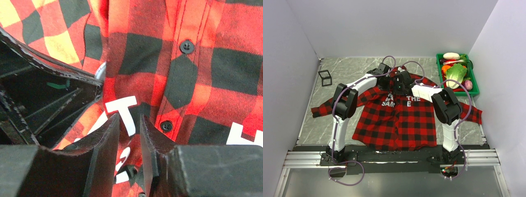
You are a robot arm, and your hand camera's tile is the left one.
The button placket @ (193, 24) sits 14.1 centimetres from the camera.
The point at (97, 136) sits 9.3 centimetres from the camera.
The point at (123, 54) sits 14.2 centimetres from the camera.
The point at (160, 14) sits 14.7 centimetres from the camera.
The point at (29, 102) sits 9.7 centimetres from the camera.
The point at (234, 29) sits 13.0 centimetres from the camera.
